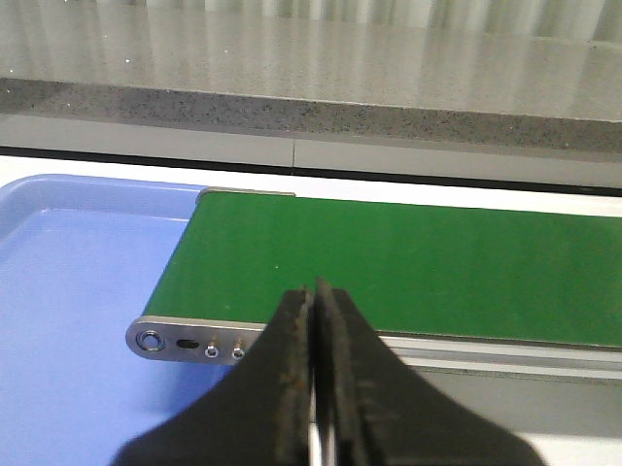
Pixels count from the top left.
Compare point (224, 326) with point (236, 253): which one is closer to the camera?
point (224, 326)

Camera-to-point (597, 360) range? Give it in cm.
25.8 cm

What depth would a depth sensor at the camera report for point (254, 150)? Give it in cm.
57.4 cm

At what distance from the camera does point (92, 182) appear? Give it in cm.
46.4 cm

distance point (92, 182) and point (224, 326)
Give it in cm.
28.2 cm

